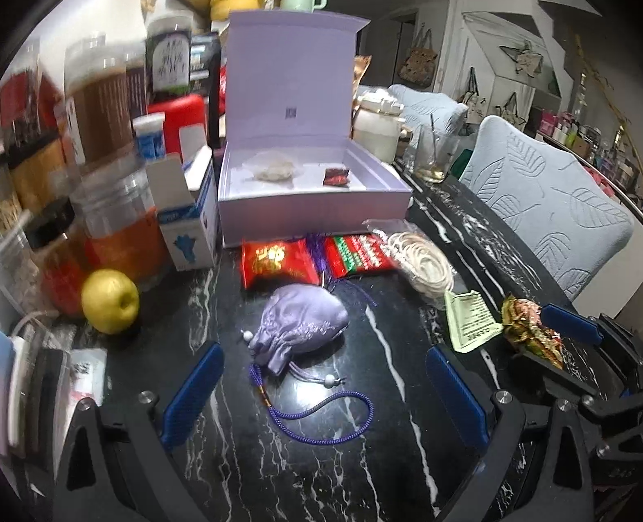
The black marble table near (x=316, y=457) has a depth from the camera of 0.121 metres.
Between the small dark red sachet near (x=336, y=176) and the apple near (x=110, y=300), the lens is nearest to the apple.
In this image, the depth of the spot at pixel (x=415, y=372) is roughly 0.172 metres.
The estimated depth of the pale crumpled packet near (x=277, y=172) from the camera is 0.361 metres.
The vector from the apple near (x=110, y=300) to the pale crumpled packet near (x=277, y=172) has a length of 0.291 metres.
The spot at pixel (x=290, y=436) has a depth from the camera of 0.130 metres.
